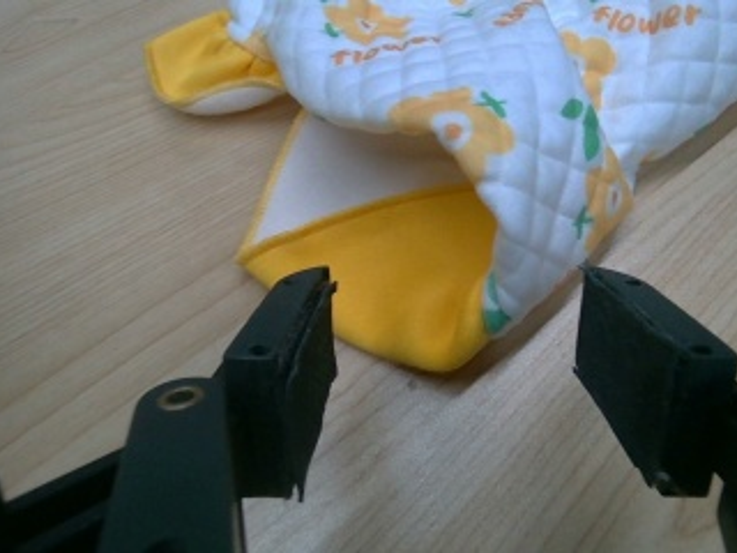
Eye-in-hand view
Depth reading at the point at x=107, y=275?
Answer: Around 15.9cm
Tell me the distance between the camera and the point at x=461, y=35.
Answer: Around 13.2cm
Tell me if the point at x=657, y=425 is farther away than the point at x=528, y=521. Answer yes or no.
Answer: No
